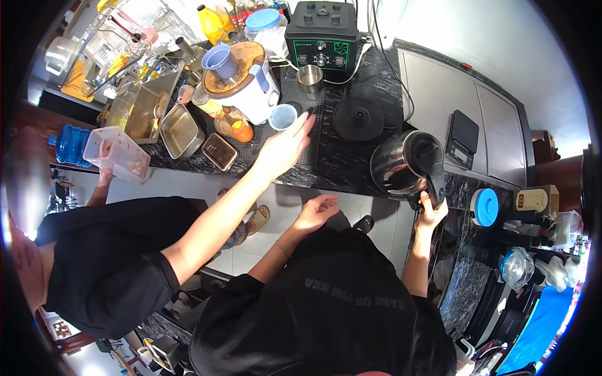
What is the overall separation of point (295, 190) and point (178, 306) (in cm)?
126.1

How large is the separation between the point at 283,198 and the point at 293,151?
1.07m

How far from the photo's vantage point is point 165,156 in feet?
2.11

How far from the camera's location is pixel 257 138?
58.1cm

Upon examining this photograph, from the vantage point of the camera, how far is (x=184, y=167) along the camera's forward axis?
61.9 cm

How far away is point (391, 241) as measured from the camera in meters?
1.32

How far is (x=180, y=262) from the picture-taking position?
0.901 ft

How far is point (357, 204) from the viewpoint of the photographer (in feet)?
4.50

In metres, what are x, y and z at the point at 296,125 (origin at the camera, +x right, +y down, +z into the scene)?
(-0.011, -0.138, 0.381)

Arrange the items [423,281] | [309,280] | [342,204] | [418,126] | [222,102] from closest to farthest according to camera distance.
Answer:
[309,280] → [423,281] → [222,102] → [418,126] → [342,204]

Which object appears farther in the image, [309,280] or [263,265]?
[263,265]

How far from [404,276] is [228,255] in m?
1.42

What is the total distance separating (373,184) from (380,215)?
0.89 metres

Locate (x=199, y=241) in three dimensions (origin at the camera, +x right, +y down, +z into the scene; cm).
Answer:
(-18.4, 8.9, 30.3)

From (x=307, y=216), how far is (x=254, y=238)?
1.17 m

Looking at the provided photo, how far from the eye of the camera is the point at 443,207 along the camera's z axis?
34.8 cm

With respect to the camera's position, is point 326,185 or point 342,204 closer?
point 326,185

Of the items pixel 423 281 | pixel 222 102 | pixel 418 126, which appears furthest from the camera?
pixel 418 126

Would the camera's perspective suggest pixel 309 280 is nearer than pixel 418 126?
Yes

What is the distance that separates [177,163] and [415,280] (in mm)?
859

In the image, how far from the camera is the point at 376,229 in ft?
4.41

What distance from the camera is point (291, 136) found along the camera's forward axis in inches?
14.72

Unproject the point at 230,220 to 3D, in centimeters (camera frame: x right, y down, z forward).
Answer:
(-13.5, 5.4, 34.4)
